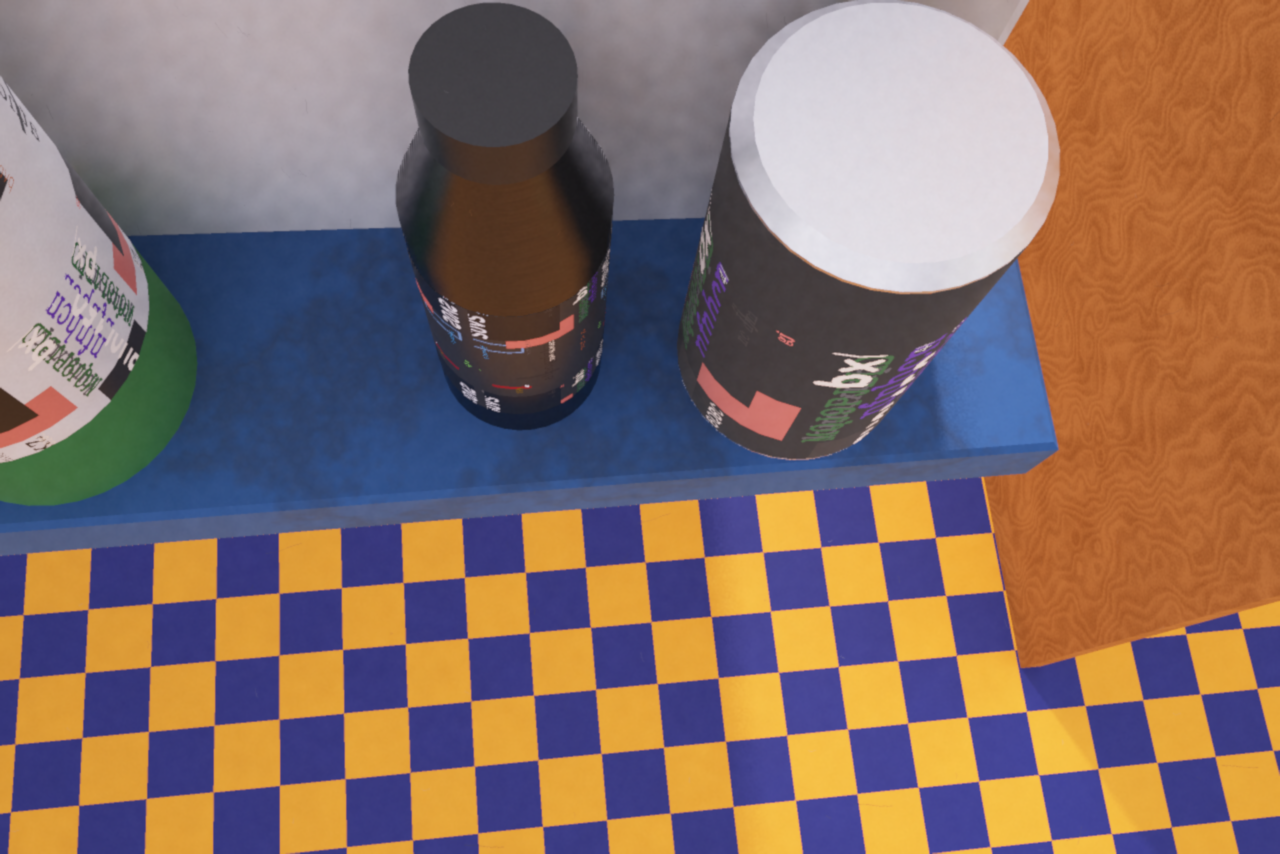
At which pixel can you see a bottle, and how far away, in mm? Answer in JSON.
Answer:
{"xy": [506, 215], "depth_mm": 221}

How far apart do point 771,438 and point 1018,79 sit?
0.381 feet

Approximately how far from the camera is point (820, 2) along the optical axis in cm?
25.7

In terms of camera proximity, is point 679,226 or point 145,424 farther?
point 679,226

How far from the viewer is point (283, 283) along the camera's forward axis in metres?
0.34

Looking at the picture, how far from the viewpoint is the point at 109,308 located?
265 mm

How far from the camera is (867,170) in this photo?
21.9cm

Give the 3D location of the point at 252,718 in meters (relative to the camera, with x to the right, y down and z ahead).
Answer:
(-0.345, 0.259, 1.021)

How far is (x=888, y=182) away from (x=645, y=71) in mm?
85

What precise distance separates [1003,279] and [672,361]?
0.348 feet

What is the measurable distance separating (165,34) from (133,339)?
0.07m

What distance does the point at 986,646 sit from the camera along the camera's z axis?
1.08 metres

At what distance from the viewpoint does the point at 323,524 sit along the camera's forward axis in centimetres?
33.7

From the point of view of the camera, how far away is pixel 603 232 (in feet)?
0.79

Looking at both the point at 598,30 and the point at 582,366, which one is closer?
the point at 598,30

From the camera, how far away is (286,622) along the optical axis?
3.438 ft

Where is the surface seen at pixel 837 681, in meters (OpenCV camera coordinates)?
(0.183, 0.236, 1.062)

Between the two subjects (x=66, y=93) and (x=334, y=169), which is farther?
(x=334, y=169)
